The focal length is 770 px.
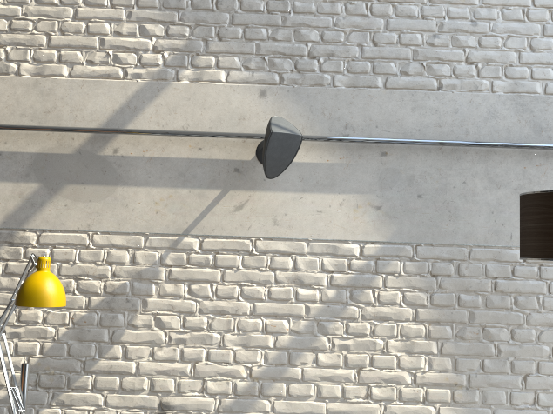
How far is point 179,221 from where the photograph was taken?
3.90m

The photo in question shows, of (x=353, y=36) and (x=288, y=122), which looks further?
(x=353, y=36)

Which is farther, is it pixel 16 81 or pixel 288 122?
pixel 16 81

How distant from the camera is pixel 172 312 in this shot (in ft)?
12.7

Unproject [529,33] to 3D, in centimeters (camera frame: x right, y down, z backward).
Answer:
(132, -90, -392)

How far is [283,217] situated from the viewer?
12.8 ft

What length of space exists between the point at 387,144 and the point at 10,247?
6.44 feet

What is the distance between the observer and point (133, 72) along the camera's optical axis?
3.95m

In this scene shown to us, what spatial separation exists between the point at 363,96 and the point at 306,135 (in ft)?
1.20

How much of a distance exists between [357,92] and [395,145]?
13.2 inches

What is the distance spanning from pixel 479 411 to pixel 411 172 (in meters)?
1.21

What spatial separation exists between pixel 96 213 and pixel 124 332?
61cm

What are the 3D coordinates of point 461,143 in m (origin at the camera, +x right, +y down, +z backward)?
(0.93, -0.32, -3.84)

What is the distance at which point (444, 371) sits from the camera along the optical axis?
384 centimetres

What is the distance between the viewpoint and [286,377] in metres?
3.85

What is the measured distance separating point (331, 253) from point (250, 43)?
3.80 feet

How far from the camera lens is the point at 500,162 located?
12.7 feet

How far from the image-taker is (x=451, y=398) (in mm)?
3831

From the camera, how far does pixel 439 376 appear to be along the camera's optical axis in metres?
3.83

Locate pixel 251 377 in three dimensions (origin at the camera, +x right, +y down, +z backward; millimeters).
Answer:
(-123, 835, -3852)
